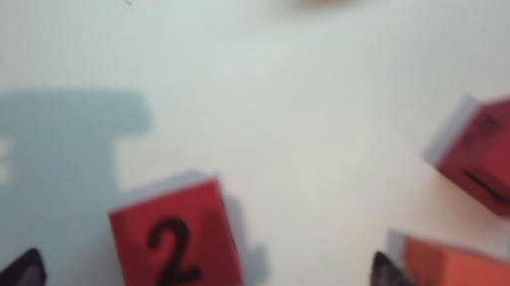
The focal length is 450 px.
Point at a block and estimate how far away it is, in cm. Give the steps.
Position in the image: (177, 254)
Edges: (121, 264), (230, 232)
Apparent size = √((230 - 121)² + (264 - 232)²) = 114 px
Real size ≈ 5.1 cm
Depth = focal length × real size / apparent size = 450 × 5.1 / 114 = 20.1 cm
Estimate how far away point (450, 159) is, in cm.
25.9
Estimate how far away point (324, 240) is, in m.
0.259
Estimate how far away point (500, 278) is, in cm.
21.1
